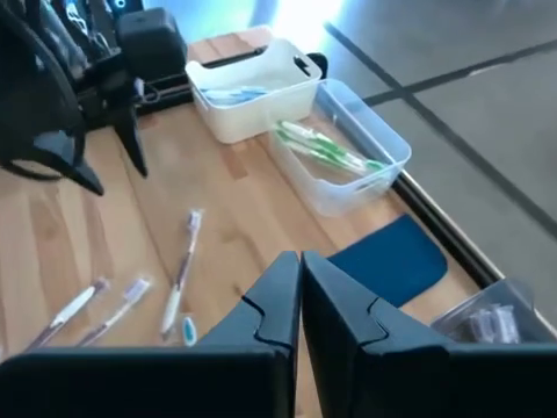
Prompt: Camera-to-surface at [494, 71] range (feet)?
Response: 7.4

Prompt: Does the surface at [440, 40] sit beyond the 10 feet mark from the camera?
Response: No.

Prompt: What depth does the camera see the surface at [414, 167] at (feet)?
Response: 5.8

Prompt: How do the surface at [33, 70] and the surface at [386, 28] compare, which is closer to the camera?
Response: surface at [33, 70]

Prompt: Is the surface at [427, 309] nearer to the point the photo was taken from than the surface at [545, 115]?
Response: Yes.

Prompt: What's the as-the-crow-flies distance from the surface at [440, 40] to the surface at [386, 28] (feet)?
Response: 1.1

